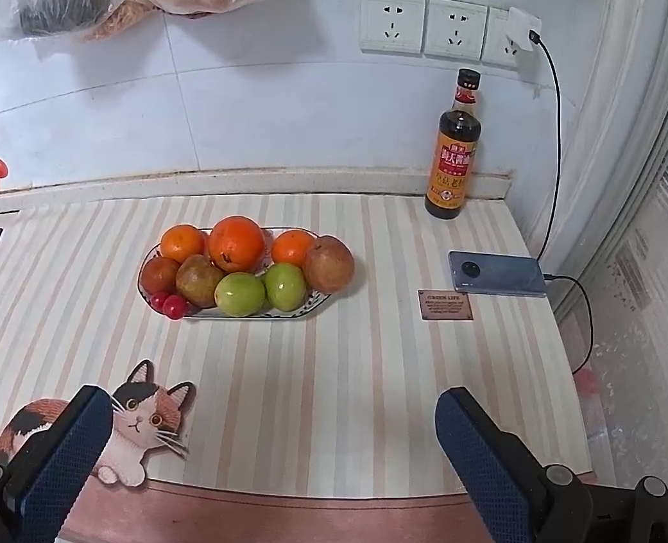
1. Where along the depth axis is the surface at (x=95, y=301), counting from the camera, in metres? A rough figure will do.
0.51 metres
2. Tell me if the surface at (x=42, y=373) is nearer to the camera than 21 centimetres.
No
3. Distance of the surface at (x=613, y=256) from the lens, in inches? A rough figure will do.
20 inches
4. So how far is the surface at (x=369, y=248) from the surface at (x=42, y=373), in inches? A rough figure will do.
20 inches
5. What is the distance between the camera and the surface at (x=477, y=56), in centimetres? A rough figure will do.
49 centimetres
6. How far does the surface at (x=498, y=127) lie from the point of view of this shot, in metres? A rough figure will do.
0.58 metres
